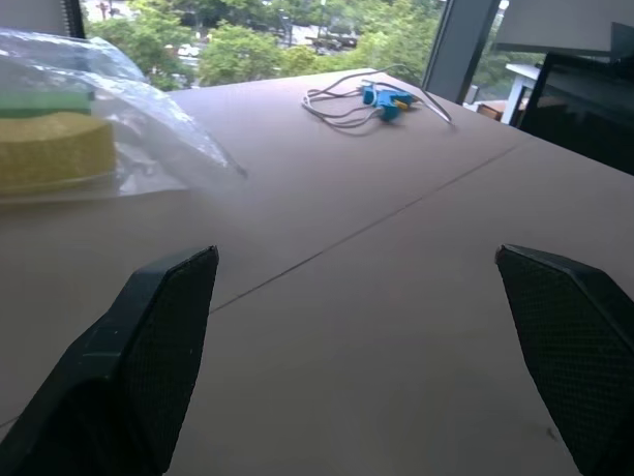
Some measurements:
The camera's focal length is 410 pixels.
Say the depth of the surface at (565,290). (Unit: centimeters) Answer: 7.4 cm
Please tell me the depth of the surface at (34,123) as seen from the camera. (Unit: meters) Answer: 0.314 m
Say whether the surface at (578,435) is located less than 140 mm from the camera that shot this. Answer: yes
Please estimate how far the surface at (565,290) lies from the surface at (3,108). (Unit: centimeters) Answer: 38.6 cm
